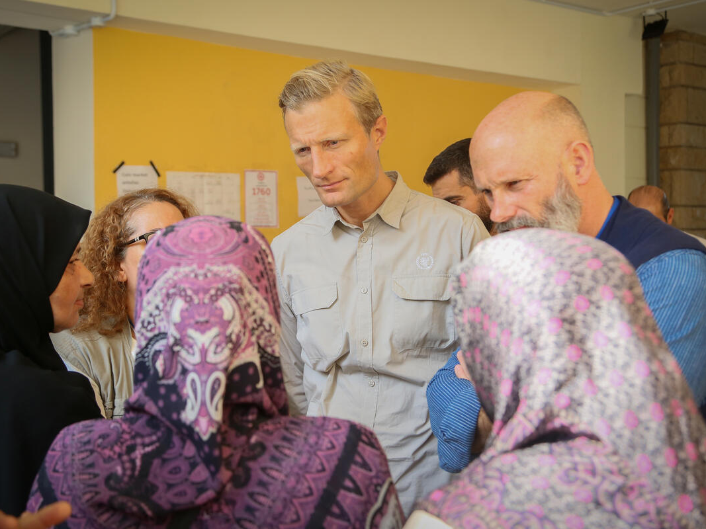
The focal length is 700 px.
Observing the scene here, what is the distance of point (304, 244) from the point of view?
6.97 ft

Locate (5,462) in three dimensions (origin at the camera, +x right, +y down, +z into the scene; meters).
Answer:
(-0.67, 0.38, 1.35)

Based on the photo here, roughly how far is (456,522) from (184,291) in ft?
1.65

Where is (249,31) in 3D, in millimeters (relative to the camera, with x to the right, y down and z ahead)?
(-623, -1406, 4241)

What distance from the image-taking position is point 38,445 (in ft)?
4.51

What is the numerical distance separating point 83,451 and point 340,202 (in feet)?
3.62

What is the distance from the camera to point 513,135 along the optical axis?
158 cm

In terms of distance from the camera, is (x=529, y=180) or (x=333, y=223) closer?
(x=529, y=180)

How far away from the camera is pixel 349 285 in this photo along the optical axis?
2033mm

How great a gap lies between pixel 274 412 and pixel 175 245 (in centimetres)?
31

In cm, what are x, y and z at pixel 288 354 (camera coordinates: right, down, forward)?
(-20, 28, 218)

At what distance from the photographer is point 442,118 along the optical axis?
544 cm

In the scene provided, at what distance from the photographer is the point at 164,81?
415 cm

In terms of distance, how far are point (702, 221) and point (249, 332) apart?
6.22 m

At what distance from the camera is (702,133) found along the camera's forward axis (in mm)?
6327

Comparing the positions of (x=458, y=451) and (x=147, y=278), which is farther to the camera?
(x=458, y=451)

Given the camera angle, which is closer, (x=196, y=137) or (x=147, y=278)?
(x=147, y=278)

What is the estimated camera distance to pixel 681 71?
20.5 ft

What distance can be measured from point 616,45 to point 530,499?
5.92 m

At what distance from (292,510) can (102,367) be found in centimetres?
128

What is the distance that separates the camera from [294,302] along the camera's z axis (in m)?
2.08

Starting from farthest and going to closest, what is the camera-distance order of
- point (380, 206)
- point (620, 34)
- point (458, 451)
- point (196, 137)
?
point (620, 34), point (196, 137), point (380, 206), point (458, 451)

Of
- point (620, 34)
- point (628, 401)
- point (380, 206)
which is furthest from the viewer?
point (620, 34)
